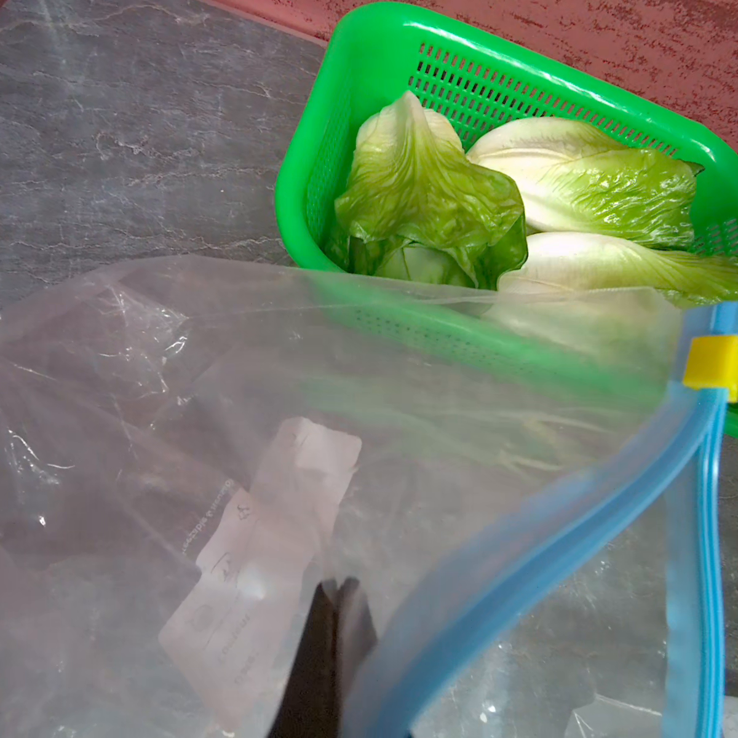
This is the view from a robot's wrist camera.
Q1. Tell me which way the green basket at (488,83) should move sideways to be centred in the frame. Answer in JSON.
A1. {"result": "left"}

Q2. Which vertical direction in the image is the green basket at (488,83) from the bagged cabbage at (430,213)? Answer up or down. Answer in JSON.
A2. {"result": "up"}

Q3. Is the bagged cabbage too wide for the jaws at an opening of 7 cm? Answer in JSON.
A3. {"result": true}

